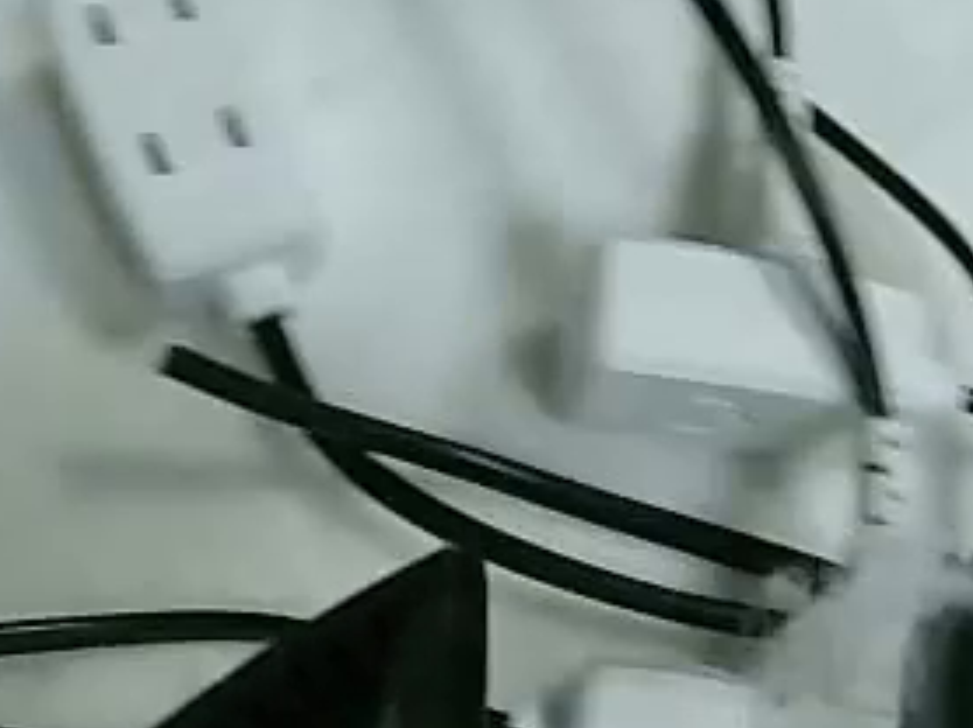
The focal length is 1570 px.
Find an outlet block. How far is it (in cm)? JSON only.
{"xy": [162, 124], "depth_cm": 22.1}
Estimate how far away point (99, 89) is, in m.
0.219
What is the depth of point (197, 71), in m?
0.225
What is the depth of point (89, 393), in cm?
22.9
